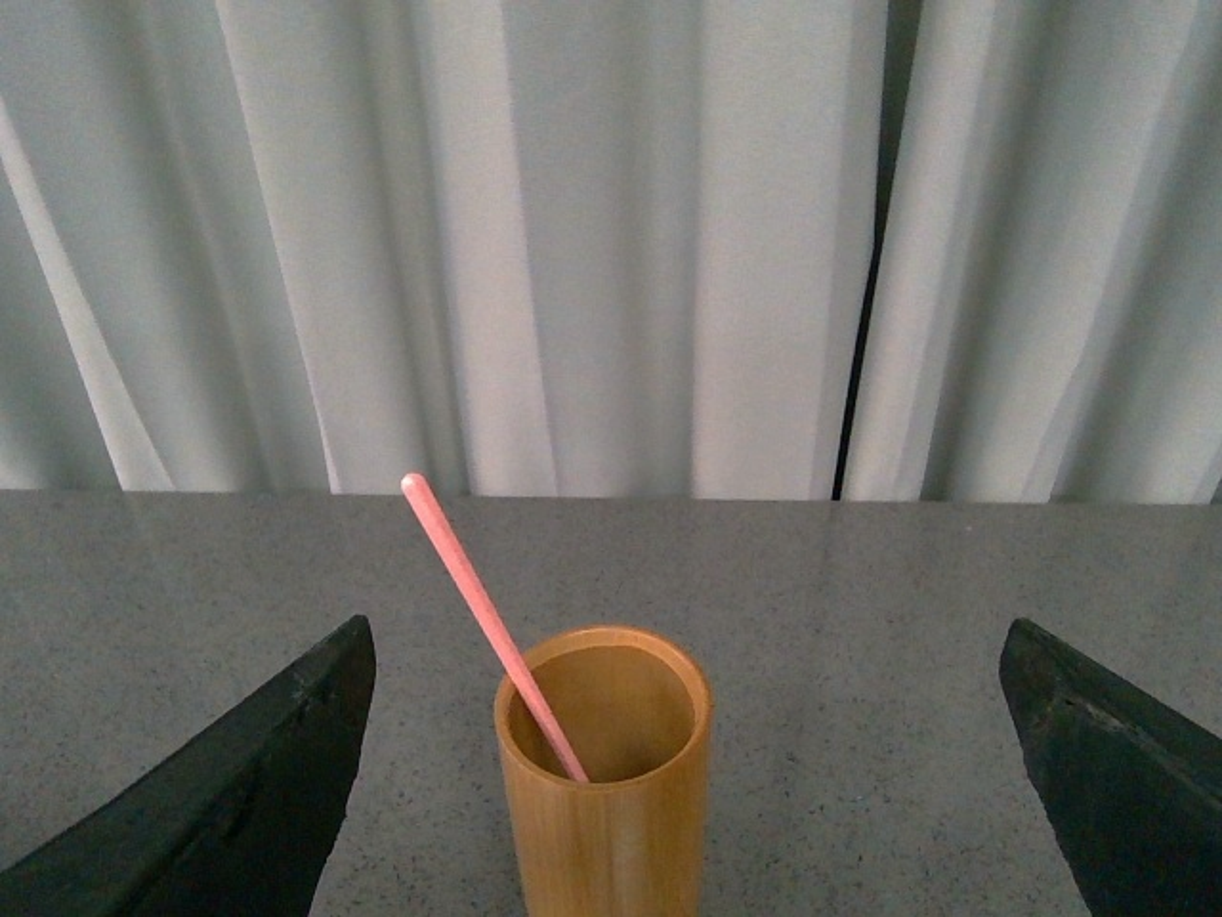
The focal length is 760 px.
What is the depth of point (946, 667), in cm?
47.1
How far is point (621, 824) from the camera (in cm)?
25.4
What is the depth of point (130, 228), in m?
0.545
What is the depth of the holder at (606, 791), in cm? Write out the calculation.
True span ≈ 7.2 cm
Edge pixels: (503, 771), (707, 771)
Apparent span = 707 − 503 = 204 px
Distance from the camera = focal length × true span ÷ apparent span = 760 × 7.2 ÷ 204 = 26.8 cm
